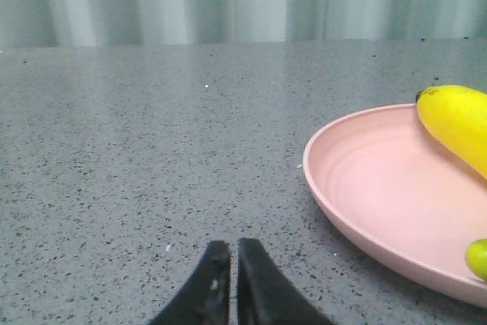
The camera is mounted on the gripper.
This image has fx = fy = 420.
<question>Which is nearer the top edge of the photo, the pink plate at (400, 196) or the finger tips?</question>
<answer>the pink plate at (400, 196)</answer>
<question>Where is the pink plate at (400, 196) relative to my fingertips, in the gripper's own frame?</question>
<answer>right 10.5 cm, down 3.4 cm, forward 13.9 cm</answer>
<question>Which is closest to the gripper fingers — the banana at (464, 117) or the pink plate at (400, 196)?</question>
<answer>the pink plate</answer>
